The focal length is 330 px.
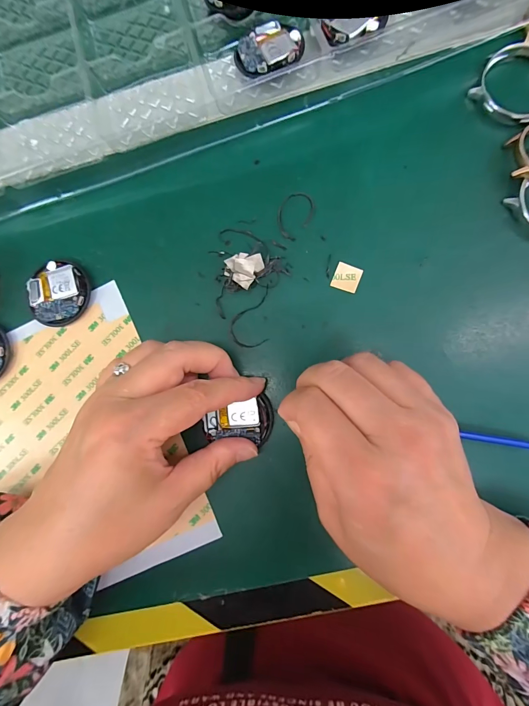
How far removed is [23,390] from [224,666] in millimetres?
249

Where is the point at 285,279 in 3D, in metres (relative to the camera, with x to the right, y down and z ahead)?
(0.013, -0.045, 0.199)

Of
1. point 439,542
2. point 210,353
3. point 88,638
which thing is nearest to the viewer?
point 439,542

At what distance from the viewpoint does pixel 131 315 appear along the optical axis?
0.681 feet

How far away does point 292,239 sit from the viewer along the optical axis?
0.20 meters

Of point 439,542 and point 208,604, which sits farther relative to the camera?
point 208,604

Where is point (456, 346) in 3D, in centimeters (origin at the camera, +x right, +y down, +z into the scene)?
(11.4, -0.4, 19.3)

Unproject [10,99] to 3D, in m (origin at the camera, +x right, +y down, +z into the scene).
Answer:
(-0.177, -0.176, 0.226)

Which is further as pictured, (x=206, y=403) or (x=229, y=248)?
(x=229, y=248)

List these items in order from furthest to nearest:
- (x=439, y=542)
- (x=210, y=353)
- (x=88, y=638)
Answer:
(x=88, y=638) → (x=210, y=353) → (x=439, y=542)

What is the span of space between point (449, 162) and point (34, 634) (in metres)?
0.33

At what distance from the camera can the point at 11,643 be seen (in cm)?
14.0

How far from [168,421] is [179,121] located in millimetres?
188

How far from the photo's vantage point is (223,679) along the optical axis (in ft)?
0.79

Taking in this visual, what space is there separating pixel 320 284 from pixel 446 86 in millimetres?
144

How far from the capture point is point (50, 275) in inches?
8.15

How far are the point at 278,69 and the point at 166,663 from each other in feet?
1.53

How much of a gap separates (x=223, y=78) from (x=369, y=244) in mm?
142

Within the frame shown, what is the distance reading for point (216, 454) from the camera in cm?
17.3

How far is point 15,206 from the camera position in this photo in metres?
0.22

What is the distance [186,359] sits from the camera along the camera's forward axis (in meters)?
0.17

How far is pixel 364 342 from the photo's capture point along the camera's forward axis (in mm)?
194
